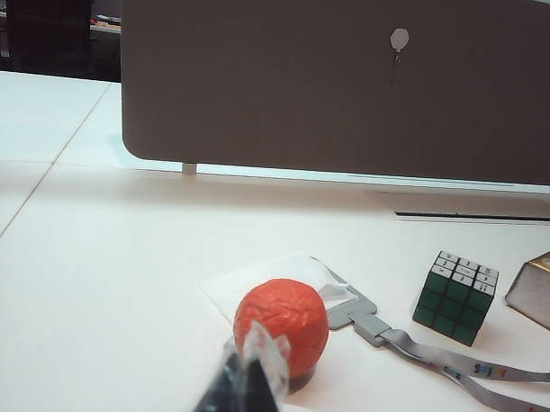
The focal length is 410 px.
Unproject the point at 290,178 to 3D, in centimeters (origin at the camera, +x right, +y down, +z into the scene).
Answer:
(2.7, -4.9, 72.6)

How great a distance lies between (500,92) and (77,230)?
2.332ft

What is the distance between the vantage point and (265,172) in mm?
737

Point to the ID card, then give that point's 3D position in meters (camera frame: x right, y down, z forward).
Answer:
(339,296), at (0.066, 0.092, 0.414)

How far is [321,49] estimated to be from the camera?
621 millimetres

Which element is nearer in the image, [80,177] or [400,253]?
[400,253]

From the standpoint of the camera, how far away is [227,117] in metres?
0.637

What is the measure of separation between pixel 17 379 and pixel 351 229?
16.32 inches

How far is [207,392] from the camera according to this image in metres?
0.292

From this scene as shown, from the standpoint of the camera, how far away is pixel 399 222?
2.022 ft

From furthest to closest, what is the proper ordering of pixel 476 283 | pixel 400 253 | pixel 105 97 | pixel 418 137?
pixel 105 97, pixel 418 137, pixel 400 253, pixel 476 283

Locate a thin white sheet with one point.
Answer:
[257,281]

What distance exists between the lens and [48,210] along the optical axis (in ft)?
1.626

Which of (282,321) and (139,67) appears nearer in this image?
(282,321)

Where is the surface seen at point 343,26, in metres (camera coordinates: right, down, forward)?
(0.102, -0.268, 0.613)

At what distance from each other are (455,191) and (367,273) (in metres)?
0.418

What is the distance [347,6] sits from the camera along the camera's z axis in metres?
0.601

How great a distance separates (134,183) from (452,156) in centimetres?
56.4

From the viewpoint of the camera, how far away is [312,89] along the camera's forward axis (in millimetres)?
647
